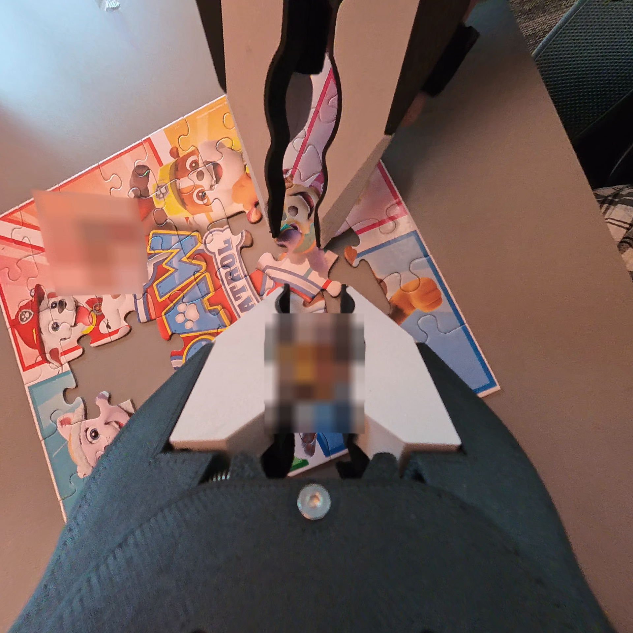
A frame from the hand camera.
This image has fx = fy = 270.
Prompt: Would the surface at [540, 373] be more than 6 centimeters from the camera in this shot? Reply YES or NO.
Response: YES

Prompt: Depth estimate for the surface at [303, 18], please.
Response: 9.7 centimeters or so.

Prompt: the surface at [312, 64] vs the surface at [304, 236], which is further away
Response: The surface at [304, 236], I'd say.

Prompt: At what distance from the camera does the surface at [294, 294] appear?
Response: 15.8 centimeters.

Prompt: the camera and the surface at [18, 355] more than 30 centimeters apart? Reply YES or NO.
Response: NO

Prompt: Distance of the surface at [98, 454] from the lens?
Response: Roughly 16.3 centimeters.

